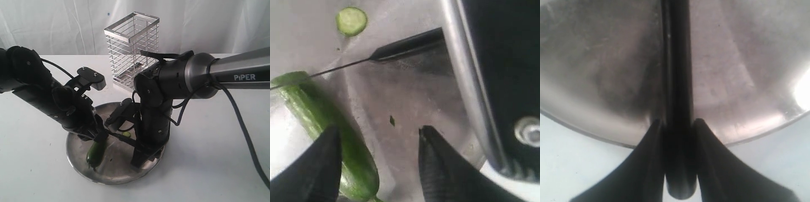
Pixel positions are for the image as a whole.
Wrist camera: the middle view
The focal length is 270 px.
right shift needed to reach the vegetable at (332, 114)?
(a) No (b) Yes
(a) No
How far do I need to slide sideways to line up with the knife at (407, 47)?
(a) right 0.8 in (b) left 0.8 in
(a) right 0.8 in
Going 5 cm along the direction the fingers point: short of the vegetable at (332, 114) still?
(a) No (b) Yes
(b) Yes
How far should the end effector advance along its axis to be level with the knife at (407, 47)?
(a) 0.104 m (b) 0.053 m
(a) 0.104 m
